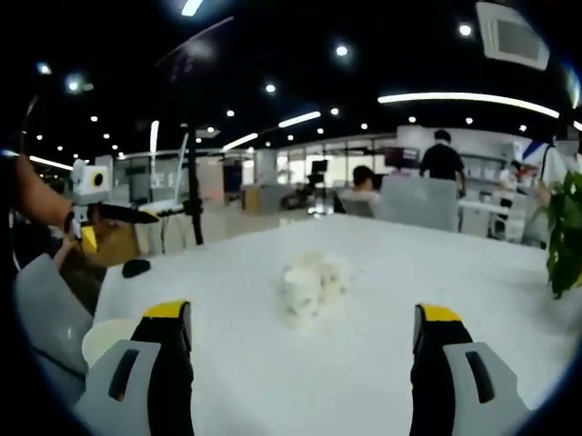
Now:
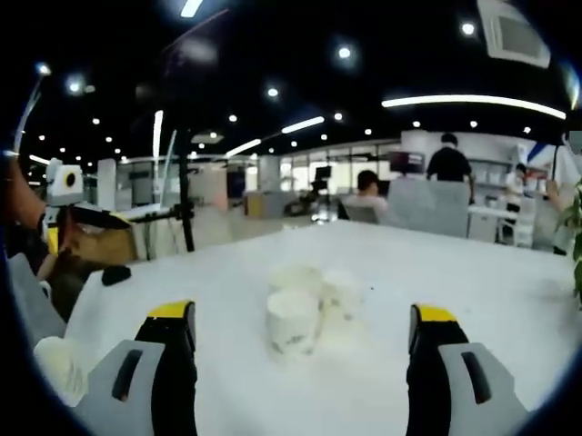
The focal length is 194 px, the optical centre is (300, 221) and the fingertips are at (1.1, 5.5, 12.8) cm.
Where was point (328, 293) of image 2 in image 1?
[328, 287]
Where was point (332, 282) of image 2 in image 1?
[331, 276]
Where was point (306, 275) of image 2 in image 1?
[306, 269]
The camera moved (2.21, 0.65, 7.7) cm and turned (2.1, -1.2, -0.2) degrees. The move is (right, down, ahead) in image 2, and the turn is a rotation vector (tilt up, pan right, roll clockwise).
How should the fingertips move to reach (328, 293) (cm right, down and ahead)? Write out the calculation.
Same point in image 1: (328, 287)
Lens distortion: too large to triangulate
Depth ≈ 21.5 cm
Right of the camera ≈ 3.4 cm
Down from the camera ≈ 8.6 cm
Offset = (right, down, depth) − fingertips = (3.4, 8.6, 21.5) − (1.1, 5.5, 12.8) = (2.3, 3.1, 8.7) cm
Between the fingers? no
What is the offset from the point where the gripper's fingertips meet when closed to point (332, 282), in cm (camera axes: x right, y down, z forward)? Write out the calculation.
Same point in image 1: (331, 276)
Lens distortion: too large to triangulate
Depth ≈ 22.7 cm
Right of the camera ≈ 4.0 cm
Down from the camera ≈ 7.6 cm
Offset = (right, down, depth) − fingertips = (4.0, 7.6, 22.7) − (1.1, 5.5, 12.8) = (2.9, 2.1, 9.9) cm
Between the fingers? no
